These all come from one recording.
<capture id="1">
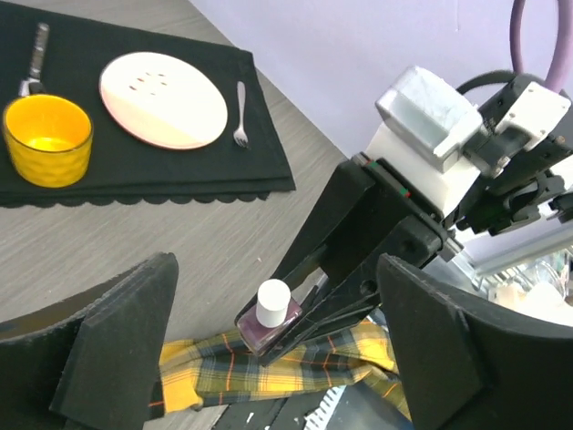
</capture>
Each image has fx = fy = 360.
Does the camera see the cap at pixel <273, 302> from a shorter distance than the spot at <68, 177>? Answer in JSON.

{"answer": true}

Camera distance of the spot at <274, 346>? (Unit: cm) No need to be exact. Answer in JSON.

{"answer_cm": 21}

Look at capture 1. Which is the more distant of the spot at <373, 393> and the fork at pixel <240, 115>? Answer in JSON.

{"answer": "fork at pixel <240, 115>"}

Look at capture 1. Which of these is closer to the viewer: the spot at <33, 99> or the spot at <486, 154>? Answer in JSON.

{"answer": "spot at <486, 154>"}

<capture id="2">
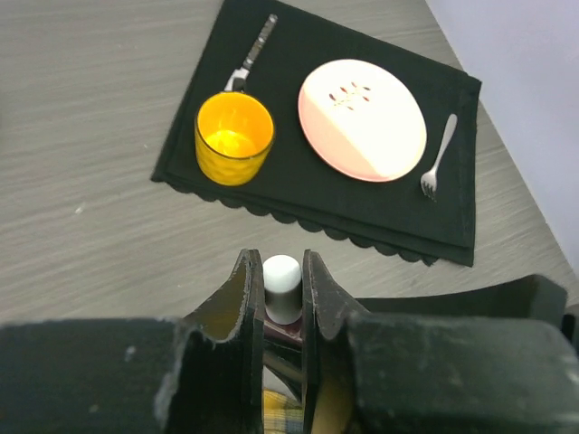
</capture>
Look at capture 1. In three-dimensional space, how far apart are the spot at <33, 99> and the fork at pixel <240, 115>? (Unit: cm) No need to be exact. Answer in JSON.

{"answer_cm": 35}

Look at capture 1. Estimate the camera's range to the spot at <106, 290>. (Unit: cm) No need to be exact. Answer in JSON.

{"answer_cm": 10}

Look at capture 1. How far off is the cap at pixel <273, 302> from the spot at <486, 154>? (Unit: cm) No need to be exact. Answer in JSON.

{"answer_cm": 11}

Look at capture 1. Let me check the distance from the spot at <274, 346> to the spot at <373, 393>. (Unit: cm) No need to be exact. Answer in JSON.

{"answer_cm": 42}

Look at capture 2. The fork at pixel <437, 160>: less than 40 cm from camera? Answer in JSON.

{"answer": false}

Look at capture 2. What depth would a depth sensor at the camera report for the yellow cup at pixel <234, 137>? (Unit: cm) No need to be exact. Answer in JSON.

{"answer_cm": 47}

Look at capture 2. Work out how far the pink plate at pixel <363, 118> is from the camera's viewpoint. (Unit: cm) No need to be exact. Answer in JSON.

{"answer_cm": 54}

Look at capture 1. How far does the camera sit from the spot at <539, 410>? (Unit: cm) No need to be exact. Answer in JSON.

{"answer_cm": 6}

